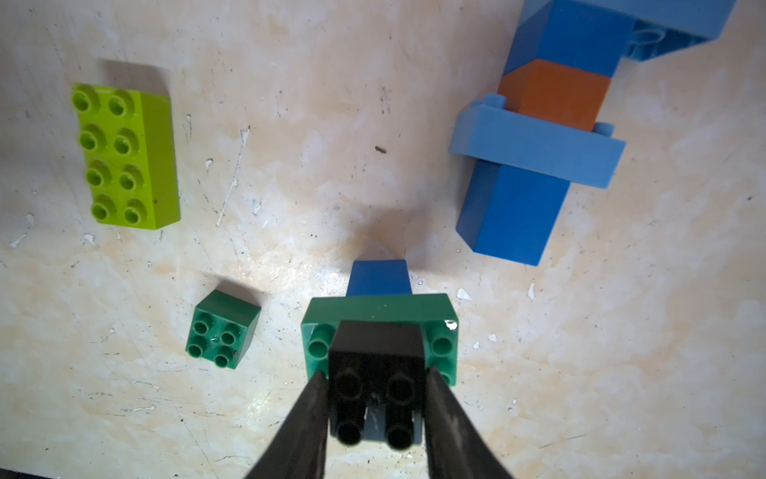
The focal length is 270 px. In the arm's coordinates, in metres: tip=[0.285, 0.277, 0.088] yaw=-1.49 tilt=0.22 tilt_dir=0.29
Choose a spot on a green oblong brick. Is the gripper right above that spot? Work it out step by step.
Green oblong brick: at (380, 309)
Where the gripper would land: (375, 383)
Gap right in the picture ≈ 0.000 m
Gap up in the picture ≈ 0.017 m
Picture right, in the arm's axes = (cos(yaw), sin(yaw)) = (cos(-1.49), sin(-1.49)) = (0.081, -0.997)
Picture up, in the arm's axes = (-sin(yaw), cos(yaw)) = (0.997, 0.081)
Move = gap right * picture right + gap up * picture up = 0.000 * (0.081, -0.997) + 0.017 * (0.997, 0.081) = (0.017, 0.001) m
Target = tip + move = (0.285, 0.277) + (0.017, 0.001) = (0.302, 0.278) m
Distance to move = sqrt(0.017^2 + 0.001^2) = 0.017 m
Lined up (within 0.02 m)? 0.017 < 0.02, so yes
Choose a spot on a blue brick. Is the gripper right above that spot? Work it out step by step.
Blue brick: at (380, 277)
Where the gripper would land: (375, 383)
Gap right in the picture ≈ -0.001 m
Gap up in the picture ≈ 0.015 m
Picture right, in the arm's axes = (cos(yaw), sin(yaw)) = (cos(-1.49), sin(-1.49)) = (0.081, -0.997)
Picture up, in the arm's axes = (-sin(yaw), cos(yaw)) = (0.997, 0.081)
Move = gap right * picture right + gap up * picture up = -0.001 * (0.081, -0.997) + 0.015 * (0.997, 0.081) = (0.015, 0.002) m
Target = tip + move = (0.285, 0.277) + (0.015, 0.002) = (0.300, 0.279) m
Distance to move = sqrt(0.015^2 + 0.002^2) = 0.015 m
Lined up (within 0.02 m)? 0.015 < 0.02, so yes
